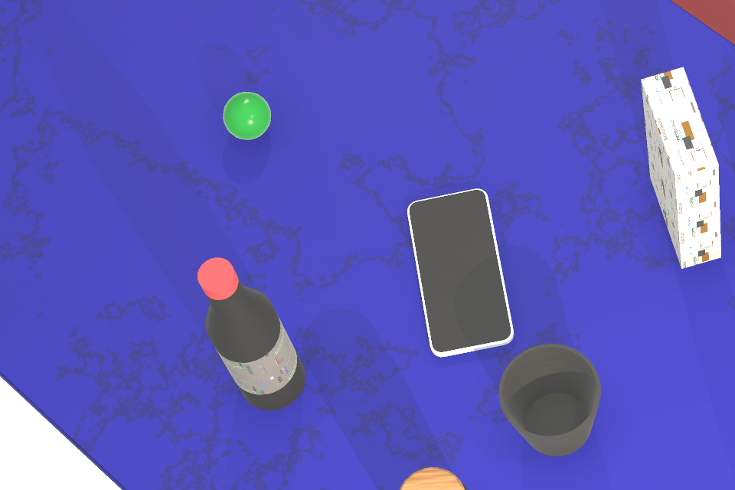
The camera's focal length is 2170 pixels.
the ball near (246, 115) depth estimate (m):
2.02
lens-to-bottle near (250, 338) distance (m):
1.80
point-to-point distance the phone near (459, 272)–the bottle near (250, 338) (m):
0.24
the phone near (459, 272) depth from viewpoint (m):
1.95
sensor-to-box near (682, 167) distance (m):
1.77
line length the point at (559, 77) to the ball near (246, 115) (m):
0.29
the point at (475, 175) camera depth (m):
2.00
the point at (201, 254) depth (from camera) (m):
2.01
